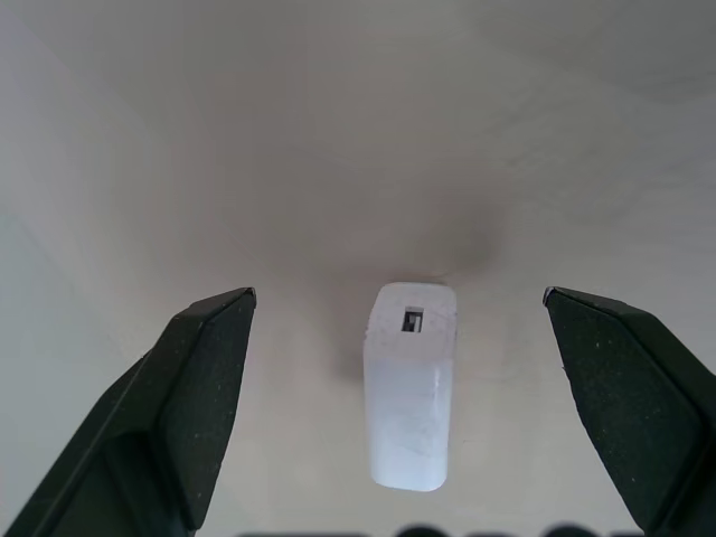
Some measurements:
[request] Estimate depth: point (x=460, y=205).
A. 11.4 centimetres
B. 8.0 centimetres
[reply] A
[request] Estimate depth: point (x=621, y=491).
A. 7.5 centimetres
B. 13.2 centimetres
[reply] A
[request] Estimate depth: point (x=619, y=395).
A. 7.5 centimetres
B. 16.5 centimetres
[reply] A
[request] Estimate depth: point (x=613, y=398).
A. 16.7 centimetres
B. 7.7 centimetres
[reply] B
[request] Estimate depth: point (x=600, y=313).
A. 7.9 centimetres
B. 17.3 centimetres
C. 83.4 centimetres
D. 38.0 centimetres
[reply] A
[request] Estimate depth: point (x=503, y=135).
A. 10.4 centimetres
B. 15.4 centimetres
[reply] A
